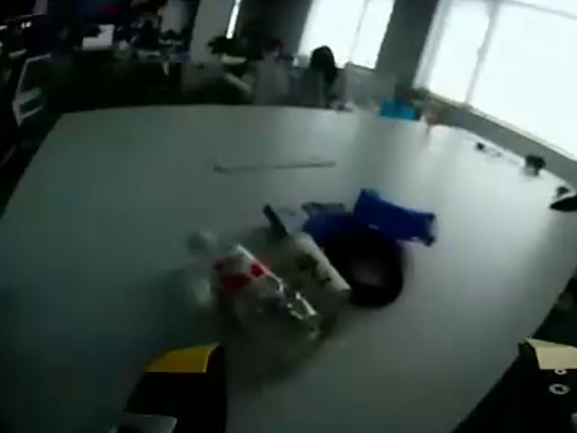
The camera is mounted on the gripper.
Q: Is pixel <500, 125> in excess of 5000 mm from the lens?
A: no
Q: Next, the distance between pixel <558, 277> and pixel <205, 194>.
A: 686 mm
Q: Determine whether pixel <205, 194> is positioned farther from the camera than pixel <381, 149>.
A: no
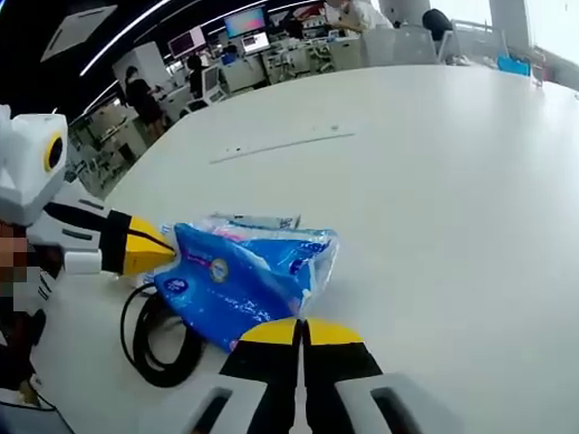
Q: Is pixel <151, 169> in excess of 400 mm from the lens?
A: yes
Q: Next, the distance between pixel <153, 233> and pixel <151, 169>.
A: 530 mm
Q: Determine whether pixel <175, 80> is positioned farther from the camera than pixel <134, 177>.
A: yes
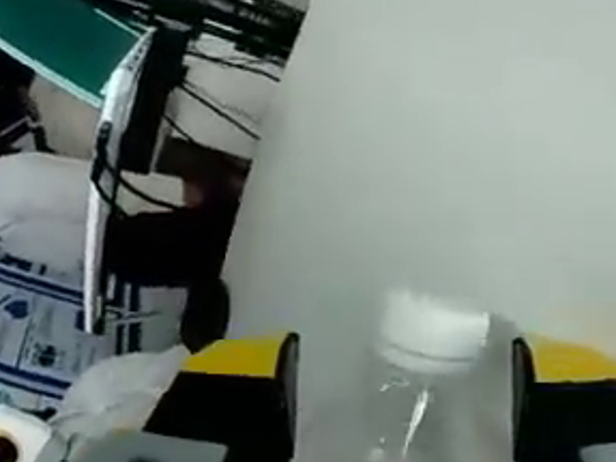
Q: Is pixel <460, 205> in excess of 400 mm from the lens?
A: no
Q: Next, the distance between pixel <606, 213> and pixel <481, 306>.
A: 58 mm
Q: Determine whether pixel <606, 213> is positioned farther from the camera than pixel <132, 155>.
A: no
